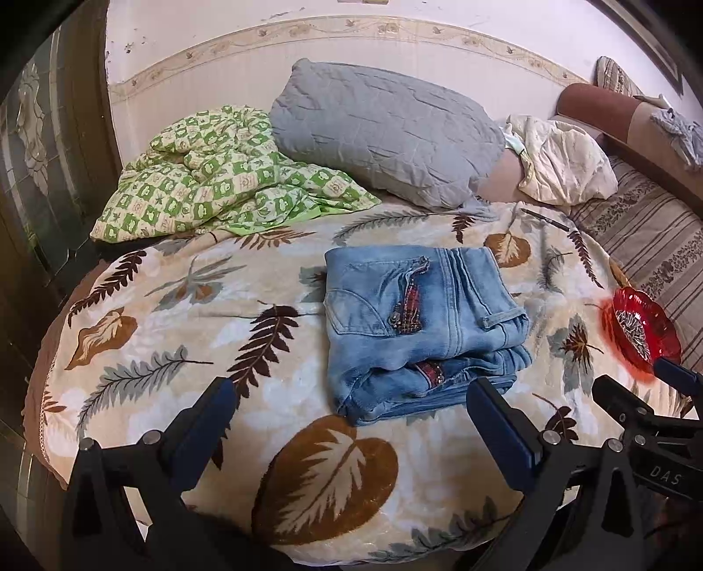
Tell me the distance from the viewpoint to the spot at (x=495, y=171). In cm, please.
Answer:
61.7
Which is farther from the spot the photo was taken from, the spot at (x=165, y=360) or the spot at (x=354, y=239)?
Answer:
spot at (x=354, y=239)
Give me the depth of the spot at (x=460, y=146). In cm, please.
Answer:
50.8
